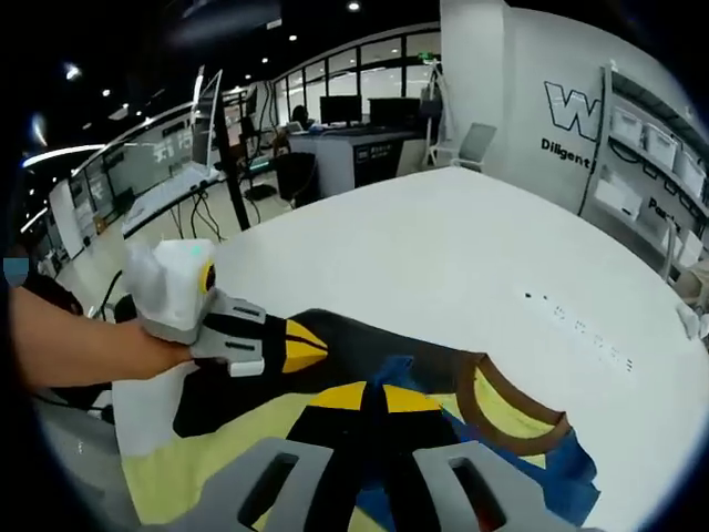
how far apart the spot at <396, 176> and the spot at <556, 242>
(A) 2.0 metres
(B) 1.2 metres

A

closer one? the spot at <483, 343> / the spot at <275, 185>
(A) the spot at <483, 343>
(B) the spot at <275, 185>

A

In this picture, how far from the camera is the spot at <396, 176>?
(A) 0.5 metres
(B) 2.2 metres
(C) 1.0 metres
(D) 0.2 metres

B

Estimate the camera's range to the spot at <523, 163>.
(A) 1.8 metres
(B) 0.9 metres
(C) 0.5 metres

A

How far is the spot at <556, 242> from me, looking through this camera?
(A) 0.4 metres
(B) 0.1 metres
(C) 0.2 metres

A

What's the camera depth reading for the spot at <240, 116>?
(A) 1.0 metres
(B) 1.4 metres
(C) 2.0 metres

C

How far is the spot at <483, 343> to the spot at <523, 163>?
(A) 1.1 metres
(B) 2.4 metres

B

